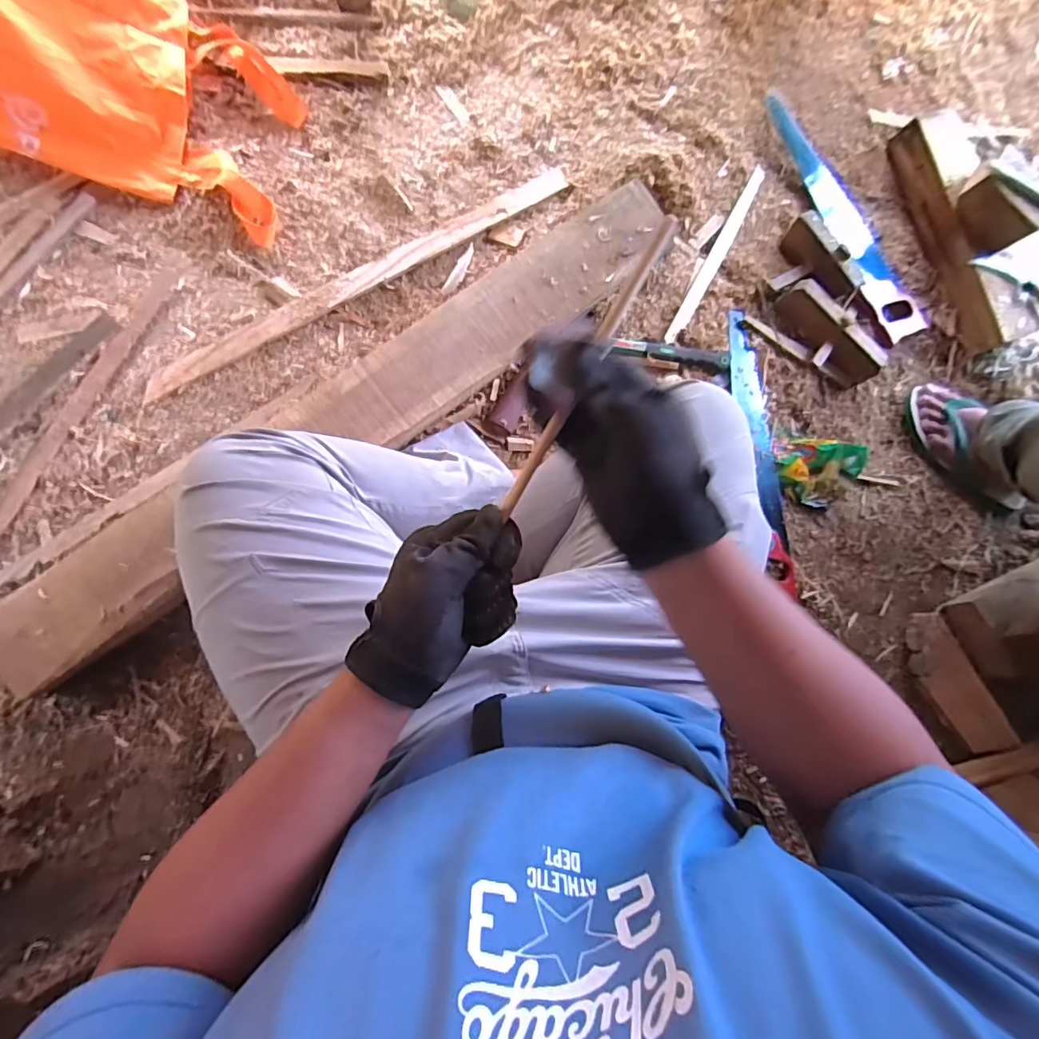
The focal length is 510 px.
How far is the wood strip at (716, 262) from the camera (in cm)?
82.2
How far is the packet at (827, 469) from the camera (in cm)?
80.6
